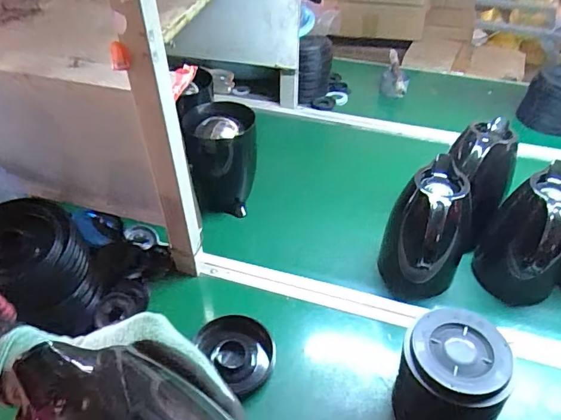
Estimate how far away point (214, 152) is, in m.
0.78
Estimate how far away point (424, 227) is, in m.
0.63
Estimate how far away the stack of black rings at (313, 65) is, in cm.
106.9
